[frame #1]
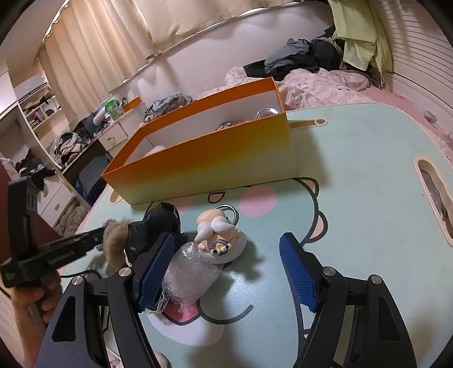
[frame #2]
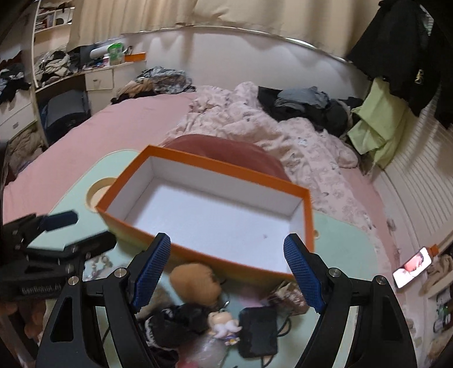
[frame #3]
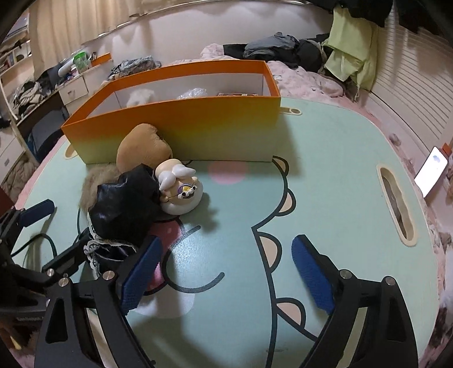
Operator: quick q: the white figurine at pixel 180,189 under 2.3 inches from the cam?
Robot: No
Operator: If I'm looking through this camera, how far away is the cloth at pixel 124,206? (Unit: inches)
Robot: Around 4 inches.
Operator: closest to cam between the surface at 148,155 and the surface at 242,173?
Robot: Pretty sure it's the surface at 148,155.
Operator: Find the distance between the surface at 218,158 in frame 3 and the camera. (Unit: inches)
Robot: Looks like 7 inches.
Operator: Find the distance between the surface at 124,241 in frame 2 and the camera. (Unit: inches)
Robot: The depth is 8 inches.
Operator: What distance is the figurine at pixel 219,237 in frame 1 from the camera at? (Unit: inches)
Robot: Somewhere near 5 inches.
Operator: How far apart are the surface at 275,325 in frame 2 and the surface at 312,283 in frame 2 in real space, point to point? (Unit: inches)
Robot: It's about 4 inches.
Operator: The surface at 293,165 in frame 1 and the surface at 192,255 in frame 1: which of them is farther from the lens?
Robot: I think the surface at 293,165 in frame 1.
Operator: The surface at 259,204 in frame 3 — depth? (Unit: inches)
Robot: It's roughly 6 inches from the lens.
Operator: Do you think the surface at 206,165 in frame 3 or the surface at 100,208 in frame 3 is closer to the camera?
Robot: Should be the surface at 100,208 in frame 3.
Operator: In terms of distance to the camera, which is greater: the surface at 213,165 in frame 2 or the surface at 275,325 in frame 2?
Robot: The surface at 213,165 in frame 2 is the more distant one.
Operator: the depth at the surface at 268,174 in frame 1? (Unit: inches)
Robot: Around 7 inches.
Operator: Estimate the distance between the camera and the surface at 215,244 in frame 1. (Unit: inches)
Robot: 5 inches from the camera.
